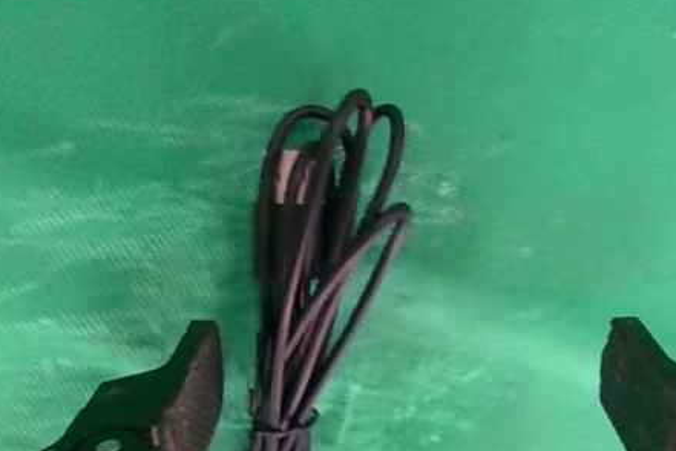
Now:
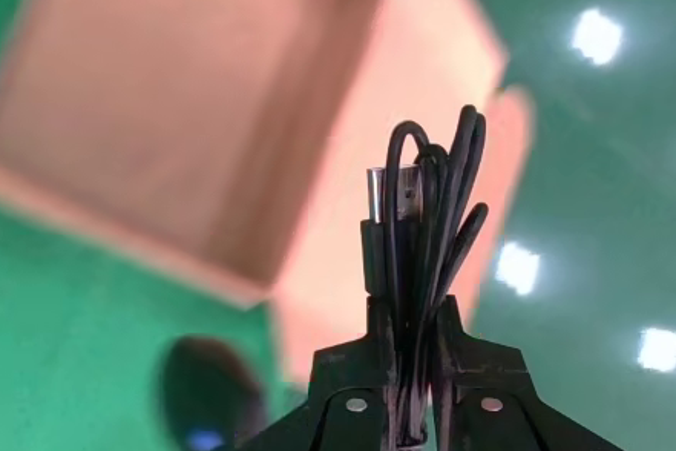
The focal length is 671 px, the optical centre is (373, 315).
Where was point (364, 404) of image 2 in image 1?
on the gripper
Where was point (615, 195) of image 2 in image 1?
out of view
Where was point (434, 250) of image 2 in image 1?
moved
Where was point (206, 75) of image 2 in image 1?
out of view
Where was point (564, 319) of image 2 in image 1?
out of view
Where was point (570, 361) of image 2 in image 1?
out of view
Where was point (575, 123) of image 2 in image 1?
out of view
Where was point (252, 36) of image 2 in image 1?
out of view
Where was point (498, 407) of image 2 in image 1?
on the gripper
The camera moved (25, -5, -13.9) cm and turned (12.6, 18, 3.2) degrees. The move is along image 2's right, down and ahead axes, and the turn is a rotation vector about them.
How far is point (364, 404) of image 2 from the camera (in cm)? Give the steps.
Same point in image 1: it moves with the camera, so can't triangulate
Depth ~ 11.4 cm
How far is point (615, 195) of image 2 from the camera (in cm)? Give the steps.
Same point in image 1: out of view, so can't triangulate
Depth ~ 62.1 cm
